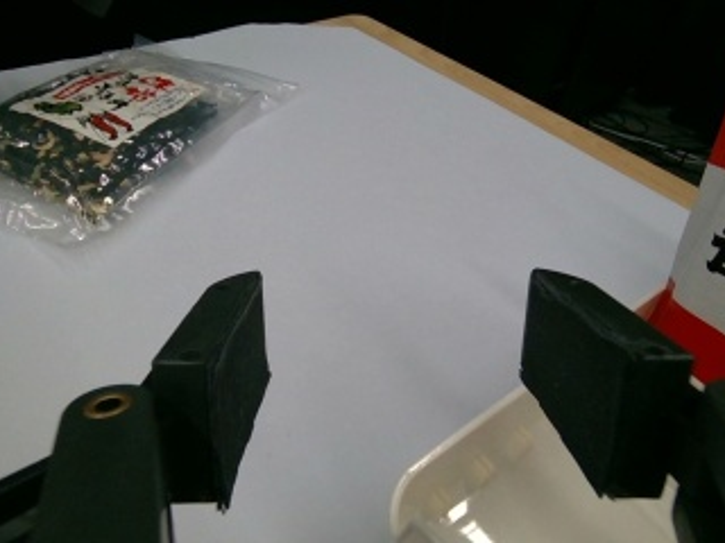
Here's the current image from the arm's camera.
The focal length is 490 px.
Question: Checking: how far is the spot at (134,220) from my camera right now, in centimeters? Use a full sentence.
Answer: As far as I can tell, the spot at (134,220) is 33.5 cm from the camera.

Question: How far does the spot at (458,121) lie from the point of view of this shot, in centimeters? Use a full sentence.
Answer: Relative to the camera, the spot at (458,121) sits at a depth of 46.2 cm.

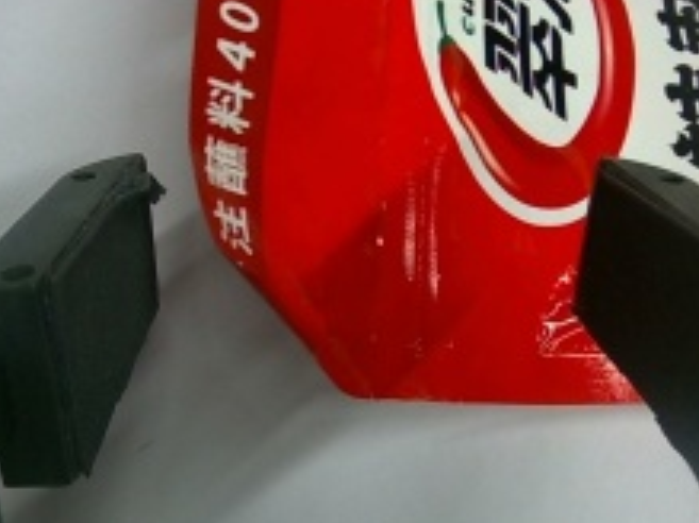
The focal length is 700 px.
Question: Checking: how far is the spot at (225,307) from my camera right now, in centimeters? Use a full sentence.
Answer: As far as I can tell, the spot at (225,307) is 11.7 cm from the camera.

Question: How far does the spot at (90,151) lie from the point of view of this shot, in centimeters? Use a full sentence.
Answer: Relative to the camera, the spot at (90,151) sits at a depth of 11.3 cm.

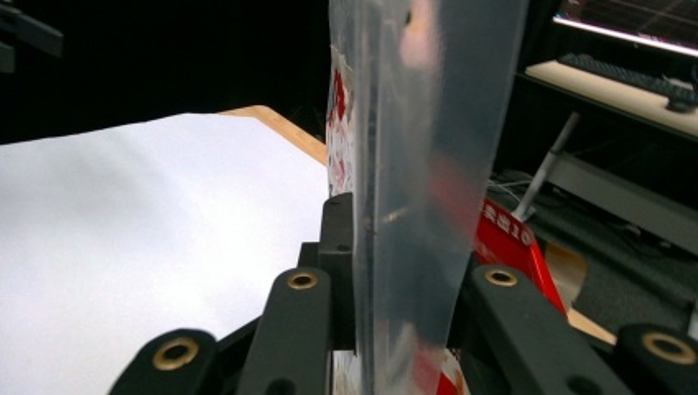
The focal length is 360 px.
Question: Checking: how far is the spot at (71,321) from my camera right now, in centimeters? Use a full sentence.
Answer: As far as I can tell, the spot at (71,321) is 32.5 cm from the camera.

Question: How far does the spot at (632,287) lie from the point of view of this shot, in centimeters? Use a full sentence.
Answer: Relative to the camera, the spot at (632,287) sits at a depth of 149.5 cm.

